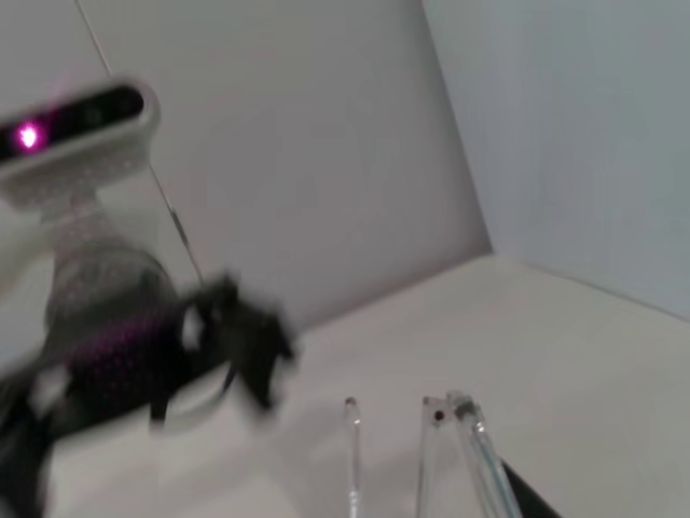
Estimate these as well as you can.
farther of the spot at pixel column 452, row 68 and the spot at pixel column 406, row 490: The spot at pixel column 452, row 68
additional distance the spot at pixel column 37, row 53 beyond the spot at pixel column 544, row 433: 14.8 centimeters
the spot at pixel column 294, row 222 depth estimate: 73.9 centimeters
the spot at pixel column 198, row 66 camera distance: 66.8 centimeters
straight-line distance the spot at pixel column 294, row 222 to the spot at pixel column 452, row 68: 24.6 centimeters
